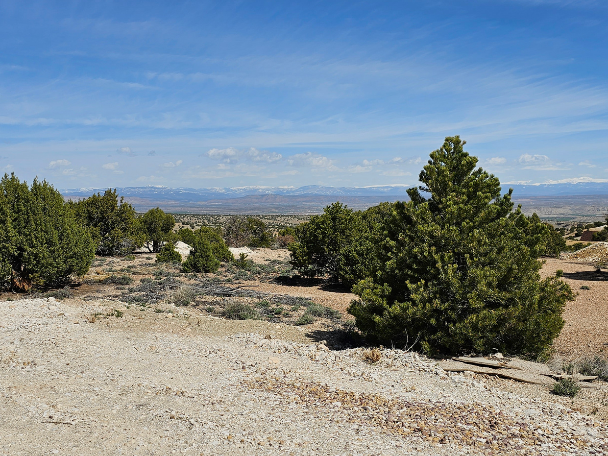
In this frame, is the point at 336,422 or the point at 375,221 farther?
the point at 375,221

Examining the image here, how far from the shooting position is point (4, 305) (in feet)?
47.6

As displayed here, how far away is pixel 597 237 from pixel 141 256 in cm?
3824

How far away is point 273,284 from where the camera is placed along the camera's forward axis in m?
24.6

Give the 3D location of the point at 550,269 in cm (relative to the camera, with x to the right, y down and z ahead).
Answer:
(1434, 242, 2904)

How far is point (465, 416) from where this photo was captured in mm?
7854

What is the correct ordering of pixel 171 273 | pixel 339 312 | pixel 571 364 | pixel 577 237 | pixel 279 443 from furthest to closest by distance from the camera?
pixel 577 237 → pixel 171 273 → pixel 339 312 → pixel 571 364 → pixel 279 443

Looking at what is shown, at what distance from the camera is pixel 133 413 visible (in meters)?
7.70

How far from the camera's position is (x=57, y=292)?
19.8 m

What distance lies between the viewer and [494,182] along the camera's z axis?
11.5 metres

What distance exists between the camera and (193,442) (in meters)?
6.71

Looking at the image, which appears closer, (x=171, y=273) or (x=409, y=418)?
(x=409, y=418)

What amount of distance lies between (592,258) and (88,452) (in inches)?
1470

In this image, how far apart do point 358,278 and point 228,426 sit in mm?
16150

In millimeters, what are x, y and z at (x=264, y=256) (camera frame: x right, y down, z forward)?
(-2911, 2139, 37558)

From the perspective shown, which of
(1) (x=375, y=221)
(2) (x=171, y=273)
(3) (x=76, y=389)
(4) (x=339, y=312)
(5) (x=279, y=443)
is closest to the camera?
(5) (x=279, y=443)

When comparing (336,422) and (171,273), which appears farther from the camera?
(171,273)

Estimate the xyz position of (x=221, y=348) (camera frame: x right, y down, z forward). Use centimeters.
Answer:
(-187, 275, 1169)

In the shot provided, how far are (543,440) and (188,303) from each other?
1290 cm

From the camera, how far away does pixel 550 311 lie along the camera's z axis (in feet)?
37.0

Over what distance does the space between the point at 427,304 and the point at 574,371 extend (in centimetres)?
318

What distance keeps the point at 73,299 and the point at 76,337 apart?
6.79m

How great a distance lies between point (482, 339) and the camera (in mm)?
10829
